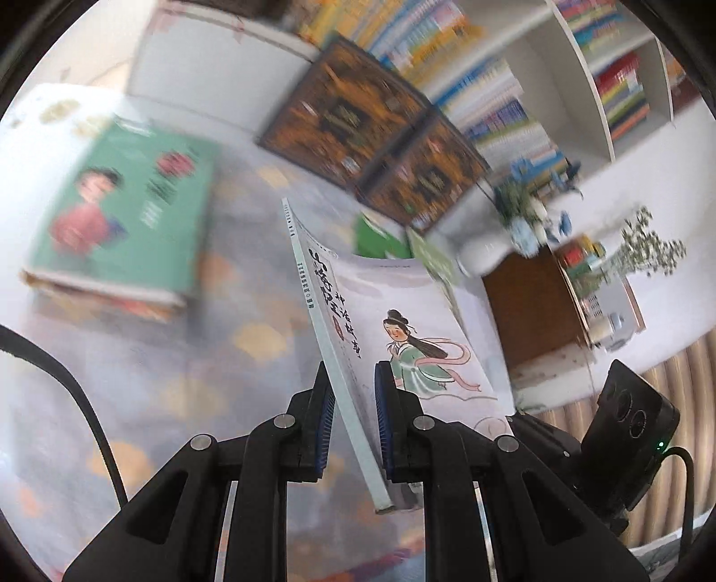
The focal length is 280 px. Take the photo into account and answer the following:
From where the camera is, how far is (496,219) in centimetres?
63.0

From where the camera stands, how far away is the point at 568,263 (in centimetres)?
77.5

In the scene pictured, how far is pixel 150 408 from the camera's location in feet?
0.557

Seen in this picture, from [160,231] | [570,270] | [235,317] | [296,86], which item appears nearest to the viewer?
[160,231]

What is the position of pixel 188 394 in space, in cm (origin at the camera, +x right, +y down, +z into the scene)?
(-14.4, 8.3, 19.8)

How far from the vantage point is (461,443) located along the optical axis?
0.216ft

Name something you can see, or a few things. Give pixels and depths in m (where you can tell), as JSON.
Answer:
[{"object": "shelf", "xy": [560, 81]}, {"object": "green book", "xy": [121, 215]}, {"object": "patterned cloth", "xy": [148, 381], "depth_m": 0.178}]

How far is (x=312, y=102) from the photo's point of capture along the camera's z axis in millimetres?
346

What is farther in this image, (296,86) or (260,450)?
(296,86)

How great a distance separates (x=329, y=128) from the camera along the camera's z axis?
15.35 inches

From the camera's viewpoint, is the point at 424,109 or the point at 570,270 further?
the point at 570,270

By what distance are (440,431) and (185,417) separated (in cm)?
21.4

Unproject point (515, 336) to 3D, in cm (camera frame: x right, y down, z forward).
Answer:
(44.1, 10.6, 65.5)

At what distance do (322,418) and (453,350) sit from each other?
5.28 inches

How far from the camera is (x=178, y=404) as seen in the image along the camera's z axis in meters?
0.188

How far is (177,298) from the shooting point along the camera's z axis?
0.639 feet

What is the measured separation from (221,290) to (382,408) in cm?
22.9

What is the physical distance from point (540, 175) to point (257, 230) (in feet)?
2.309
